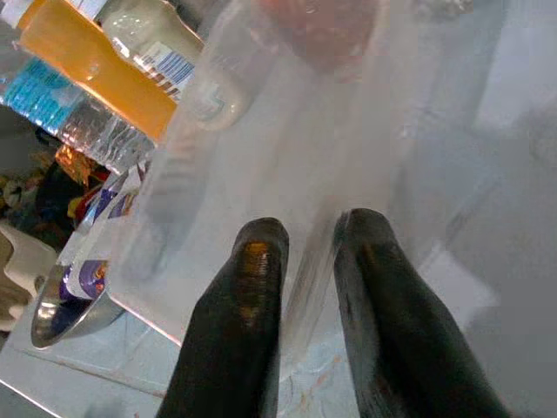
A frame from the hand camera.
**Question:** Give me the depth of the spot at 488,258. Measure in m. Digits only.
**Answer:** 0.105

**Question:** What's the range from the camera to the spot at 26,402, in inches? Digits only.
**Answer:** 10.9

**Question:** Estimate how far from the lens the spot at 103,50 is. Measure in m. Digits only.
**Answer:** 0.280

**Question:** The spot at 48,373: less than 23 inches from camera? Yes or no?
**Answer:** Yes.

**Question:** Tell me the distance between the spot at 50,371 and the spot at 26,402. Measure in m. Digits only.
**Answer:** 0.033

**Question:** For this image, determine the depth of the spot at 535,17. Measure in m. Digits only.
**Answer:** 0.135

